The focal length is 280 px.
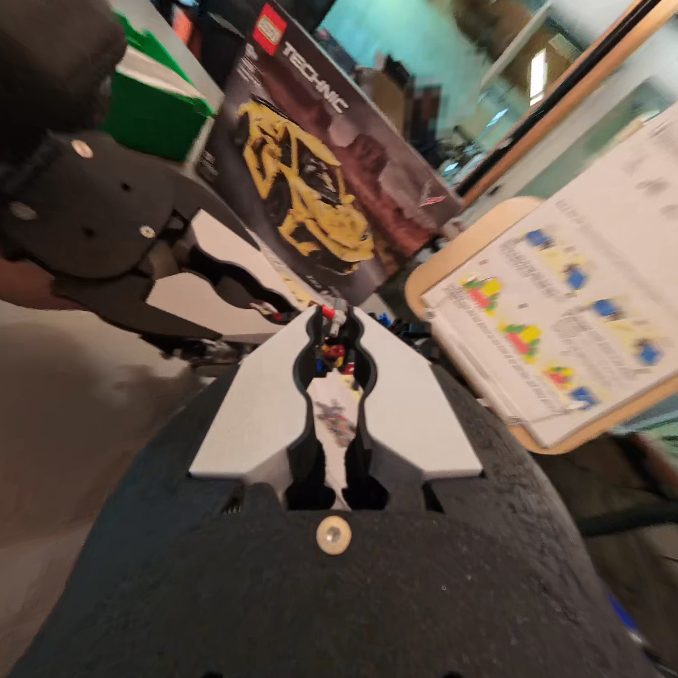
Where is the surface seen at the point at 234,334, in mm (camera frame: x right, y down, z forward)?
(-61, -3, 167)

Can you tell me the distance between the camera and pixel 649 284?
38.2 cm

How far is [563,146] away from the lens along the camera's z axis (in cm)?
281.7

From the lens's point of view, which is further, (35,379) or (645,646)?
(645,646)

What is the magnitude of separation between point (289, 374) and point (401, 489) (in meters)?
0.047

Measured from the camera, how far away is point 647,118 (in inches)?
108.29

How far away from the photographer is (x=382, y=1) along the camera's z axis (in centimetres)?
341.6

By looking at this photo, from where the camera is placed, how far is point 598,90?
260.4 cm

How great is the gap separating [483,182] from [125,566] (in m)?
2.703

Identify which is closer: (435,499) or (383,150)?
(435,499)

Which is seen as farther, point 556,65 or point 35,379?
point 556,65

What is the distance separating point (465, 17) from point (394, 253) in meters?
4.853

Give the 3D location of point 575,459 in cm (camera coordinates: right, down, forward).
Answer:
(254.0, 129.0, 305.2)

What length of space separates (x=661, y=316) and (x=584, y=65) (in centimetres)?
129.7

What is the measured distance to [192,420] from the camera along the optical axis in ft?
0.248

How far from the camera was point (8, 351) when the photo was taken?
21.2 cm

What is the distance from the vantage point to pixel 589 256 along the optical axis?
1.313 feet
